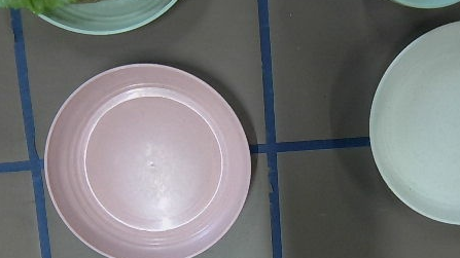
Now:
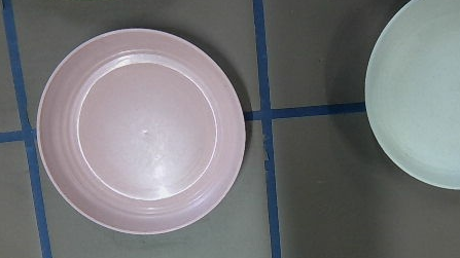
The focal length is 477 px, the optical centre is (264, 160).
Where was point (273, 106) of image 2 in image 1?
[278, 139]
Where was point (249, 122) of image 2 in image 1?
[254, 155]
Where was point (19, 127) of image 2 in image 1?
[26, 158]
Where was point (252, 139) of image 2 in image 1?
[257, 171]
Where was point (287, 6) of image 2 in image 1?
[293, 43]
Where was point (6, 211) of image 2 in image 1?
[11, 240]
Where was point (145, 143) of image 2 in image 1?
[151, 174]
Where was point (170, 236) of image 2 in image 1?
out of view
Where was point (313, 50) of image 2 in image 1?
[318, 86]
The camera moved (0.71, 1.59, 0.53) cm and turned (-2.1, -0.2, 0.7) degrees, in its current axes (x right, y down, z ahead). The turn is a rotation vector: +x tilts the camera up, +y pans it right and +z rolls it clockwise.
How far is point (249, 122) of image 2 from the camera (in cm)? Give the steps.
Match in image 1: (254, 155)
Lens distortion: small
With the camera's turn undone = (254, 155) rotated by (2.1, 0.2, -0.7) degrees = (255, 138)
Parallax in y = 138 - 122 = 16 px
Pixels from centre = 138 - 160 = -22 px
Depth = (focal length * move down - pixels from centre * move ahead) / parallax = (477 * 1.59 - (-22) * 0.53) / 16 = (758.43 - (-11.66)) / 16 = 770.09 / 16 = 48.1 cm
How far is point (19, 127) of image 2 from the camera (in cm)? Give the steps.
Match in image 1: (26, 158)
Lens distortion: small
With the camera's turn undone = (26, 158) rotated by (2.1, 0.2, -0.7) degrees = (28, 143)
Parallax in y = 143 - 127 = 16 px
Pixels from centre = 143 - 160 = -17 px
Depth = (focal length * move down - pixels from centre * move ahead) / parallax = (477 * 1.59 - (-17) * 0.53) / 16 = (758.43 - (-9.01)) / 16 = 767.44 / 16 = 48.0 cm
